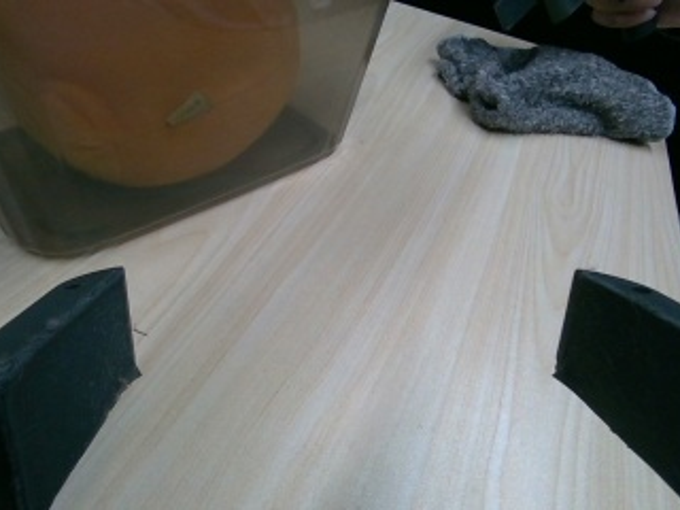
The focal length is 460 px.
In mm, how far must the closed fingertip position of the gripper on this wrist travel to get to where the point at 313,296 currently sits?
95

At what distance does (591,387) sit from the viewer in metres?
0.092

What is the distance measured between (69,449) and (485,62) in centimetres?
41.6

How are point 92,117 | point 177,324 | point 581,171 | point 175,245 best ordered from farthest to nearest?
point 581,171
point 175,245
point 177,324
point 92,117

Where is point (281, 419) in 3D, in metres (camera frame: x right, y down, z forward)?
(-0.021, 0.059, 0.163)

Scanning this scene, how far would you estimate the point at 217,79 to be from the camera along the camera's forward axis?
182mm

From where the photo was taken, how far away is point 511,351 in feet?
0.676

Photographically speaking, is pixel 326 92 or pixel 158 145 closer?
pixel 158 145

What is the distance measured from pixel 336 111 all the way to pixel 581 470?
0.653ft

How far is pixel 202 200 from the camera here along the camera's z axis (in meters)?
0.226

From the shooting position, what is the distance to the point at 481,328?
0.212 metres

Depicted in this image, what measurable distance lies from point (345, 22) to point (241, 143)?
0.241 feet

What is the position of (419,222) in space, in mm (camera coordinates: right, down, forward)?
(43, -18, 258)

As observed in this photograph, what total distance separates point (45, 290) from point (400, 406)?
0.151 meters

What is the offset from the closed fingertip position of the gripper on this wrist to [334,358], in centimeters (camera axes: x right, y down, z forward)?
(-0.4, 3.5, 7.3)

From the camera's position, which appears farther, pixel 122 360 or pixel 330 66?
pixel 330 66

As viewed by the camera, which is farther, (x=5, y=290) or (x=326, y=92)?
(x=326, y=92)

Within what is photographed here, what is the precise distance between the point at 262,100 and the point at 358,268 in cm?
9.0

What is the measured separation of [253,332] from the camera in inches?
7.33

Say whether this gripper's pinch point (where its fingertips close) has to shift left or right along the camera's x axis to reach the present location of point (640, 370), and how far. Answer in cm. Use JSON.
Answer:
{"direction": "right", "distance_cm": 4.9}

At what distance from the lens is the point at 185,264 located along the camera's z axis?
20.4 centimetres

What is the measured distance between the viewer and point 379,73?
0.392m

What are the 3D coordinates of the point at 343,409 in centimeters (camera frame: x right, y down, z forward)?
(0.1, 5.7, 17.1)

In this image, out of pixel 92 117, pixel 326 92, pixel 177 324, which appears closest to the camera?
pixel 92 117

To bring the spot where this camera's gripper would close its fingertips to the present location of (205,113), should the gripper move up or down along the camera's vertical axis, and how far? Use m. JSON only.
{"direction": "up", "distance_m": 0.066}

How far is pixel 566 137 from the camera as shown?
0.369 m

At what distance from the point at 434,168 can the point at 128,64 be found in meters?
0.200
